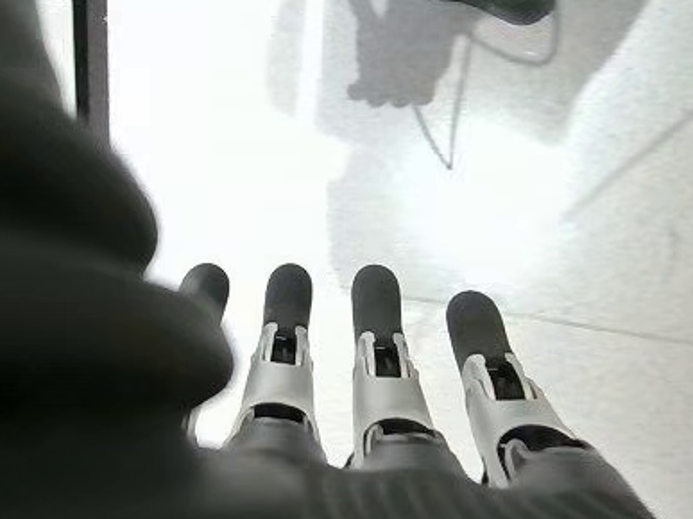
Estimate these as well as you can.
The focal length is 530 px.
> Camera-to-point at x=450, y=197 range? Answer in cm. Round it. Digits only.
57
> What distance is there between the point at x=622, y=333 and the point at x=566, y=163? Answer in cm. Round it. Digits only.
18
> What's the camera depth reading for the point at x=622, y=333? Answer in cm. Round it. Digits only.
58
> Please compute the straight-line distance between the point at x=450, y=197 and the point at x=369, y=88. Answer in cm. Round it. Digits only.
14
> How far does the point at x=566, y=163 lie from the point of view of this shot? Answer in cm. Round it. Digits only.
55
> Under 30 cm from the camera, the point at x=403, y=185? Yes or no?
No.
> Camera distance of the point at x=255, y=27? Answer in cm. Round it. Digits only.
56
